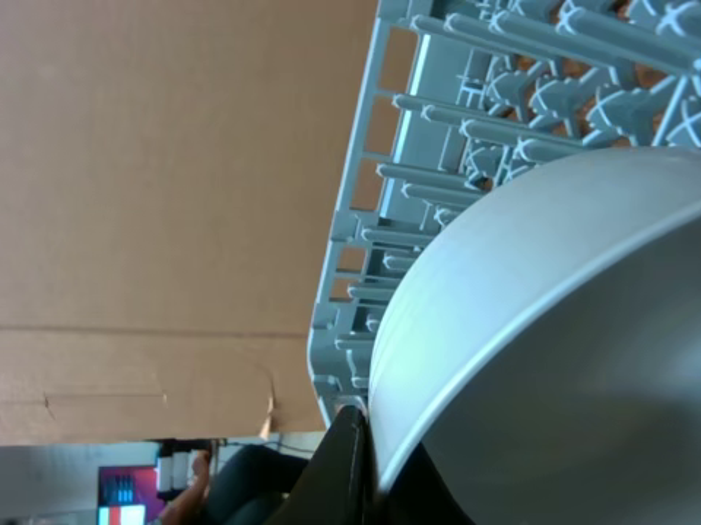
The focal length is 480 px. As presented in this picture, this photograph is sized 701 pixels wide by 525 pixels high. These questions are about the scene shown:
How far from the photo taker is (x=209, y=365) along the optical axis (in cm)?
54.5

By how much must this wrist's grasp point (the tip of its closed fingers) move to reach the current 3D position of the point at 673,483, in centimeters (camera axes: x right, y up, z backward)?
(8.8, -2.9, -3.4)

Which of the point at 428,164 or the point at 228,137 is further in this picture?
the point at 228,137

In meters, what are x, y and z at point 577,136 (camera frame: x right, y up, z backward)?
(0.138, 0.077, -0.281)

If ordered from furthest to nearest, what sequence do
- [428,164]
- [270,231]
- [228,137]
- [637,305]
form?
[270,231] > [228,137] > [428,164] > [637,305]

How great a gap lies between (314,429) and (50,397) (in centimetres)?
30.2

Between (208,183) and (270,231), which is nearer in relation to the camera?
(208,183)

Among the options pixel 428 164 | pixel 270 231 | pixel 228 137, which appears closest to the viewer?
pixel 428 164

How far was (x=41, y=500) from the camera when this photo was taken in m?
2.319

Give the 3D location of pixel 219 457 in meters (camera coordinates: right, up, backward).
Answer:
(-0.542, -0.813, -1.995)

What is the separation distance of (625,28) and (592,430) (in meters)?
0.167

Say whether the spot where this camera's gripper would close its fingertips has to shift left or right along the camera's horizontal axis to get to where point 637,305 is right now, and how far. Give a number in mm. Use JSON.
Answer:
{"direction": "right", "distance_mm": 75}

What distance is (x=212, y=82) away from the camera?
1.430ft

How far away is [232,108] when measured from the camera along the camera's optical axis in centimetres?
44.9

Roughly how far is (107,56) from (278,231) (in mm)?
215

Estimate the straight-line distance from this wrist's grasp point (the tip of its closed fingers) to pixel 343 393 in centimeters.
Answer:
35.9

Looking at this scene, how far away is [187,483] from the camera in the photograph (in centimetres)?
198.7

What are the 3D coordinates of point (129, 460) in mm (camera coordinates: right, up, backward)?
(-1091, -979, -2382)

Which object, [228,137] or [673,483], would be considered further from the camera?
[228,137]

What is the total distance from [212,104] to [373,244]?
0.196 m

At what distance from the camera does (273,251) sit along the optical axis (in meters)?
0.515

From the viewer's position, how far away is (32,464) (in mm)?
2291

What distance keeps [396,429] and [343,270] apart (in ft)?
1.251

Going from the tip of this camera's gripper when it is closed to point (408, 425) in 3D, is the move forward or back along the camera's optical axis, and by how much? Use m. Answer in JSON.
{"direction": "back", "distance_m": 0.029}

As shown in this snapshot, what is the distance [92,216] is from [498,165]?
366 mm

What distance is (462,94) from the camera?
39.8 cm

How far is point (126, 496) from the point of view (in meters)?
2.331
